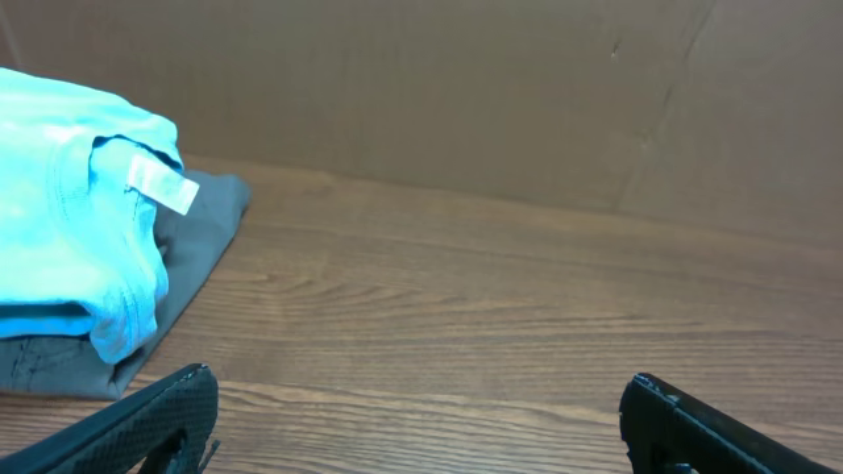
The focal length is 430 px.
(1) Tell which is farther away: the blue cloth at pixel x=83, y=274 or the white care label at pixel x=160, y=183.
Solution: The more distant is the white care label.
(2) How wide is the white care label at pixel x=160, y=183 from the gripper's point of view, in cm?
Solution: The white care label at pixel x=160, y=183: about 2.5 centimetres.
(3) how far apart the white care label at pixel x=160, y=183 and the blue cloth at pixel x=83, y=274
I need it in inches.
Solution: ~3.7 inches
